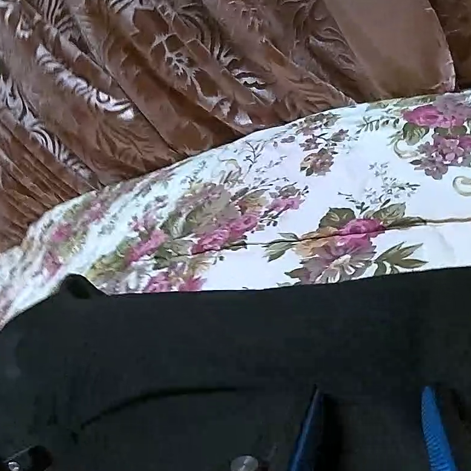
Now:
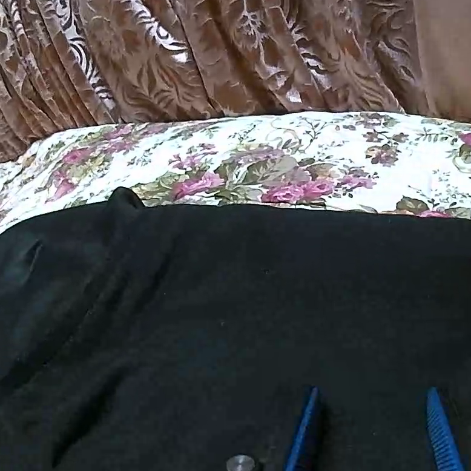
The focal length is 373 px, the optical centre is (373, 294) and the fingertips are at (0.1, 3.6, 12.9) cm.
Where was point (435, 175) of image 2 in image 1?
[372, 171]
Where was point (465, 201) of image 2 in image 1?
[401, 195]
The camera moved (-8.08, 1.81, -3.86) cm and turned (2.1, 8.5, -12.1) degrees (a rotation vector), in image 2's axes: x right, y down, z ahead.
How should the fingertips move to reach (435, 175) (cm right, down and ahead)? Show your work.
Match in image 1: (372, 171)
Lens distortion: small
Without the rotation = (372, 171) rotated by (-2.1, -8.5, 12.1) degrees = (341, 182)
Parallax in x = 341 - 435 = -94 px
Pixels from centre = 341 - 373 = -32 px
Depth = (focal length × move right - pixels from centre × move ahead) / parallax = (373 × (-8.08) - (-32) × (-3.86)) / (-94) = (-3013.84 - 123.52) / (-94) = -3137.36 / (-94) = 33.4 cm
Right of the camera ≈ 5.8 cm
Down from the camera ≈ -11.1 cm
Offset = (right, down, depth) - fingertips = (5.8, -11.1, 33.4) - (0.1, 3.6, 12.9) = (5.7, -14.7, 20.5) cm
Between the fingers? no
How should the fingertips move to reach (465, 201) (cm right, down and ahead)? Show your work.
Match in image 1: (401, 195)
Lens distortion: small
Without the rotation = (401, 195) rotated by (-2.1, -8.5, 12.1) degrees = (364, 212)
Parallax in x = 364 - 465 = -101 px
Pixels from centre = 364 - 373 = -9 px
Depth = (focal length × move right - pixels from centre × move ahead) / parallax = (373 × (-8.08) - (-9) × (-3.86)) / (-101) = (-3013.84 - 34.74) / (-101) = -3048.58 / (-101) = 30.2 cm
Right of the camera ≈ 7.7 cm
Down from the camera ≈ -7.8 cm
Offset = (right, down, depth) - fingertips = (7.7, -7.8, 30.2) - (0.1, 3.6, 12.9) = (7.6, -11.4, 17.3) cm
Between the fingers? no
